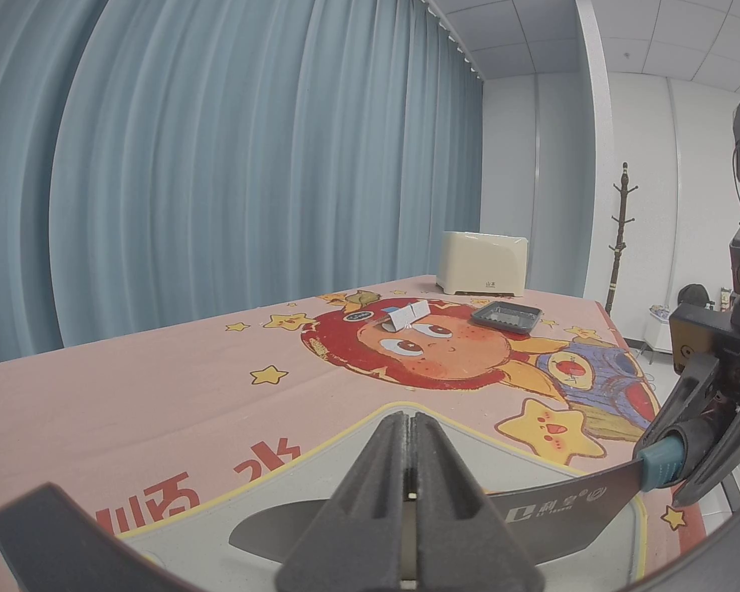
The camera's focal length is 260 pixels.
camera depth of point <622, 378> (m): 0.217
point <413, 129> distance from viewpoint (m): 1.519
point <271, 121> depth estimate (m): 0.856
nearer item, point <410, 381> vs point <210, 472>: point <210, 472>
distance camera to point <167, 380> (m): 0.221
